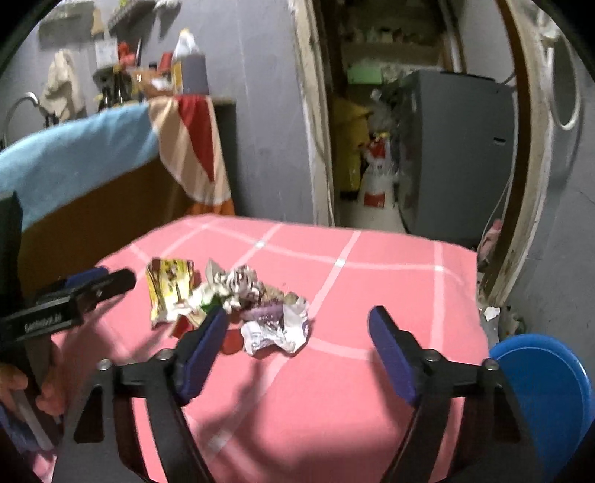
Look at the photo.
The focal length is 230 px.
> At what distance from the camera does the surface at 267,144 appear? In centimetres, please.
60.7 centimetres
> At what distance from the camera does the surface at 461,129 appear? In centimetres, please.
64.7 centimetres
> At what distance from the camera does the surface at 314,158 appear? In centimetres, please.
60.0 centimetres
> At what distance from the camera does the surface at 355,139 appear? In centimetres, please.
132.9 centimetres
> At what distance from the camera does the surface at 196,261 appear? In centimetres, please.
26.3 centimetres
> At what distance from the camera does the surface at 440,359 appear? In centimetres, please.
6.4 centimetres
